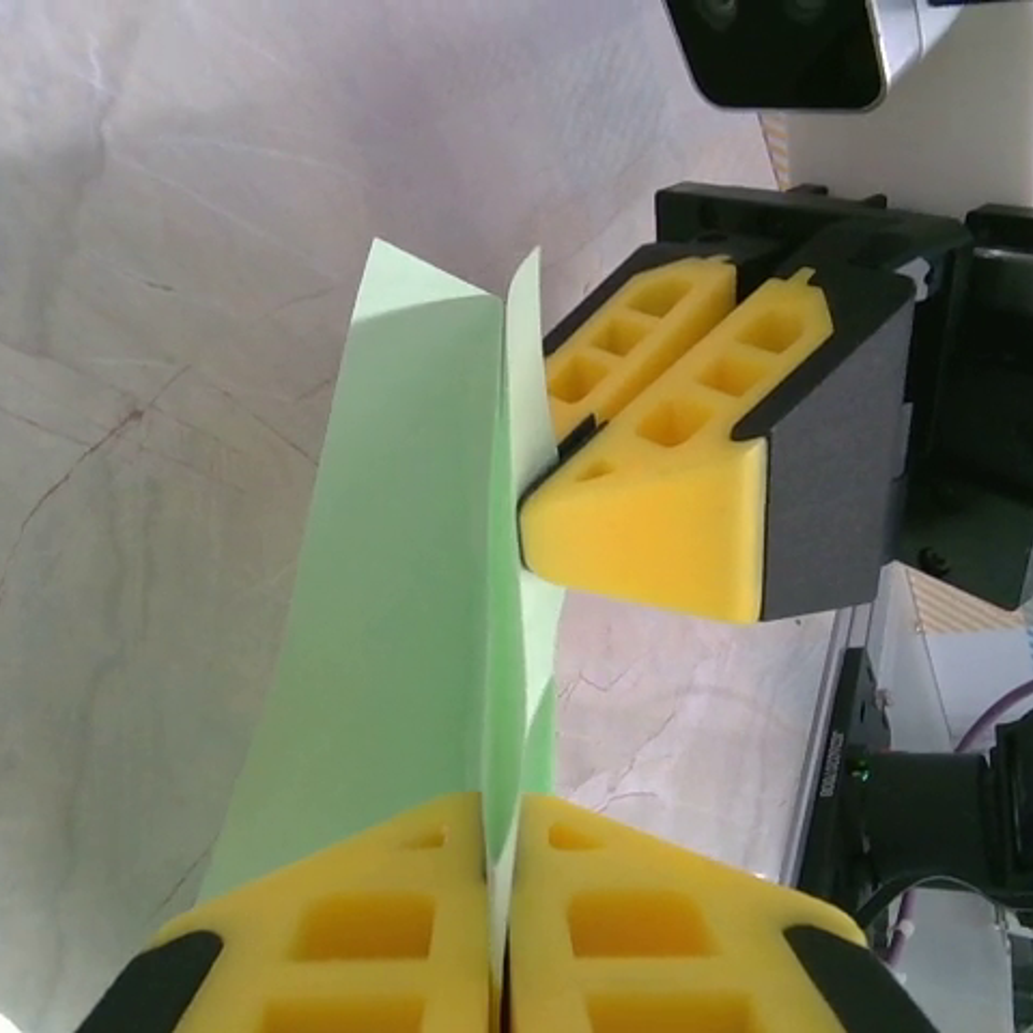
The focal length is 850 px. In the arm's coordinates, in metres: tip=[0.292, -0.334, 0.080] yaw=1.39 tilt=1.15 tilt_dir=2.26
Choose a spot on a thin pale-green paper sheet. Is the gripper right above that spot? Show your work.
Thin pale-green paper sheet: pixel (414, 694)
Spot straight below the gripper: (159, 829)
Gap right in the picture ≈ 0.008 m
Gap up in the picture ≈ 0.018 m
Picture right, in the arm's axes = (cos(yaw), sin(yaw)) = (cos(1.39), sin(1.39)) = (0.180, 0.984)
Picture up, in the arm's axes = (-sin(yaw), cos(yaw)) = (-0.984, 0.180)
Move = gap right · picture right + gap up · picture up = 0.008 · (0.180, 0.984) + 0.018 · (-0.984, 0.180) = (-0.016, 0.011) m
Target = tip + move = (0.292, -0.334) + (-0.016, 0.011) = (0.276, -0.323) m
Length of the move = √((-0.016)² + 0.011²) = 0.019 m
Lined up (within 0.02 m)? 0.019 < 0.02, so yes
